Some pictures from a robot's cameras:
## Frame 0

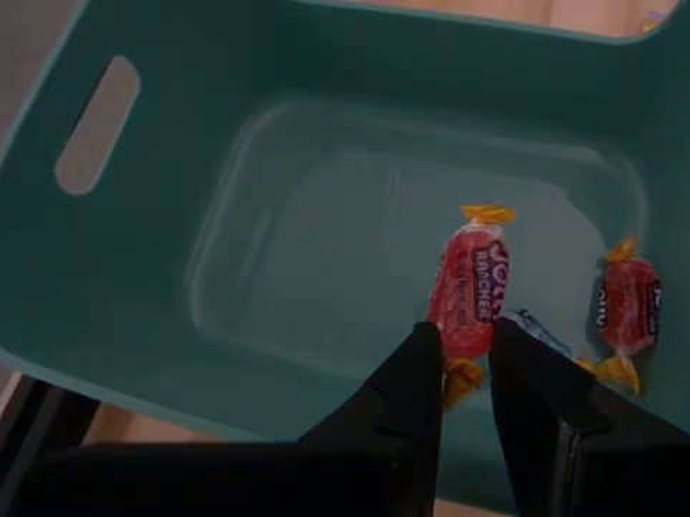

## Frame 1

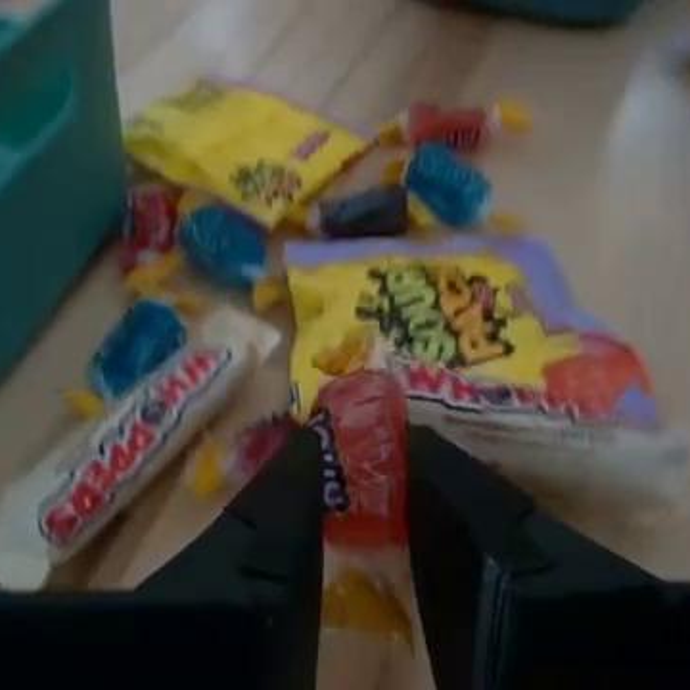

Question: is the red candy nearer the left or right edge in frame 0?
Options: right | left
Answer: right

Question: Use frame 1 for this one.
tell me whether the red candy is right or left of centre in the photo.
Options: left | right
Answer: left

